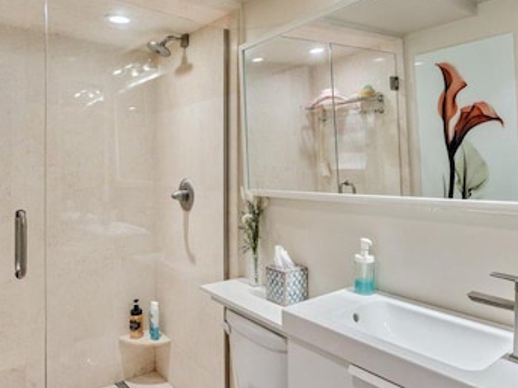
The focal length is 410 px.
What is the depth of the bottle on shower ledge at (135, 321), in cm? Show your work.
Edges: (136, 298), (135, 338)
Real size ≈ 23.7 cm
Apparent size = sqrt((136 - 135)^2 + (338 - 298)^2) = 40 px
Distance from the camera = focal length * real size / apparent size = 410 * 23.7 / 40 = 242.9 cm
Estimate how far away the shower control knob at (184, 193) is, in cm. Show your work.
Edges: (174, 190), (192, 209)
Real size ≈ 14.5 cm
Apparent size = sqrt((192 - 174)^2 + (209 - 190)^2) = 26 px
Distance from the camera = focal length * real size / apparent size = 410 * 14.5 / 26 = 228.7 cm
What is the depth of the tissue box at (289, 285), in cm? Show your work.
Edges: (265, 285), (308, 285)
Real size ≈ 17.4 cm
Apparent size = 308 - 265 = 43 px
Distance from the camera = focal length * real size / apparent size = 410 * 17.4 / 43 = 165.9 cm
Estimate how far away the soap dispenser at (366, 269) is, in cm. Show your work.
Edges: (365, 237), (364, 294)
Real size ≈ 19.8 cm
Apparent size = sqrt((365 - 364)^2 + (294 - 237)^2) = 57 px
Distance from the camera = focal length * real size / apparent size = 410 * 19.8 / 57 = 142.4 cm
